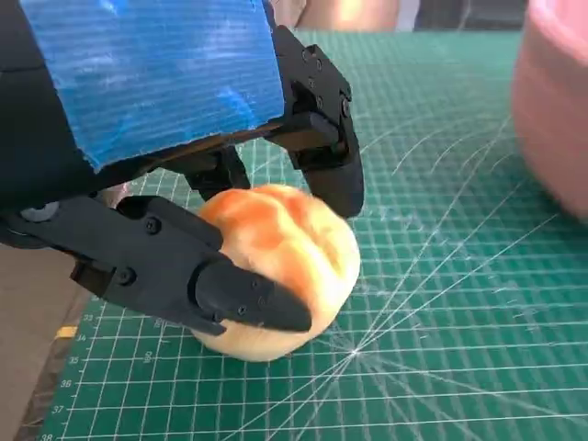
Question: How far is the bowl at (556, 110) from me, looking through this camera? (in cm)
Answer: 16.5 cm

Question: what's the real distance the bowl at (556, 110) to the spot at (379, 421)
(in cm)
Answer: 15.8 cm

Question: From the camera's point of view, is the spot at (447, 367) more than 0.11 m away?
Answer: yes

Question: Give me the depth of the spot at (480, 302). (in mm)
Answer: 177 mm

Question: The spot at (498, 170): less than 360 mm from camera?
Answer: yes

